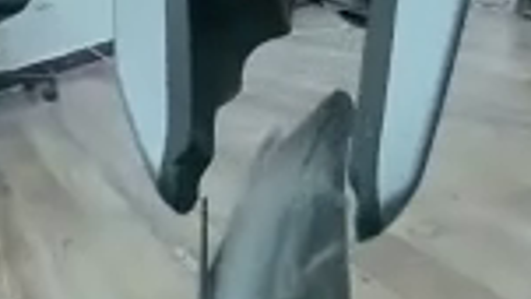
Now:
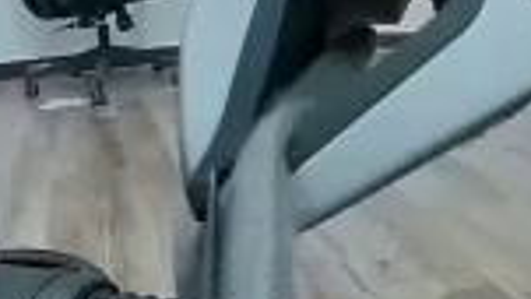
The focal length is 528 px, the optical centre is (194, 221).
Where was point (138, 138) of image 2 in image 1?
[19, 163]
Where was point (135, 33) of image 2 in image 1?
out of view
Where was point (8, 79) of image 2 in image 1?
out of view
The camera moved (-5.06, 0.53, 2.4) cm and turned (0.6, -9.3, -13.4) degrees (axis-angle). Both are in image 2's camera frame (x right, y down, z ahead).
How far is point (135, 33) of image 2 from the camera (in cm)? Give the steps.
In image 1: out of view, so can't triangulate
Depth by eye ≈ 257.0 cm
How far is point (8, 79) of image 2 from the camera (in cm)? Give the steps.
In image 1: out of view, so can't triangulate
Depth by eye ≈ 248.7 cm
